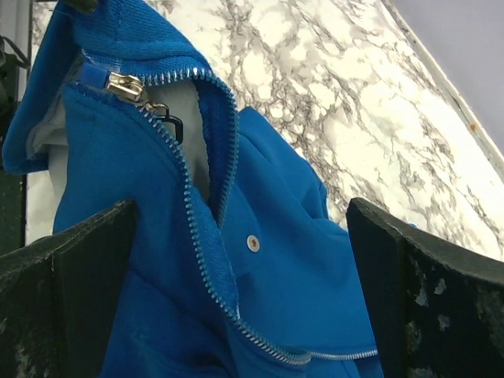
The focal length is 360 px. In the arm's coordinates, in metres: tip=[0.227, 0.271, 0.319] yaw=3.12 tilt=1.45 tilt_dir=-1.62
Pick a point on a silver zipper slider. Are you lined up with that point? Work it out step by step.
Silver zipper slider: at (126, 87)
Where the gripper would land if it went straight down: (195, 324)
Error right in the picture ≈ -0.045 m
Error up in the picture ≈ 0.022 m
Picture right, in the arm's axes = (cos(yaw), sin(yaw)) = (cos(3.12), sin(3.12)) = (-1.000, 0.022)
Picture up, in the arm's axes = (-sin(yaw), cos(yaw)) = (-0.022, -1.000)
Move = error right · picture right + error up · picture up = -0.045 · (-1.000, 0.022) + 0.022 · (-0.022, -1.000) = (0.045, -0.023) m
Target = tip + move = (0.227, 0.271) + (0.045, -0.023) = (0.272, 0.248) m
Length of the move = √(0.045² + (-0.023)²) = 0.051 m
Lined up (within 0.02 m)? 0.051 ≥ 0.02, so no
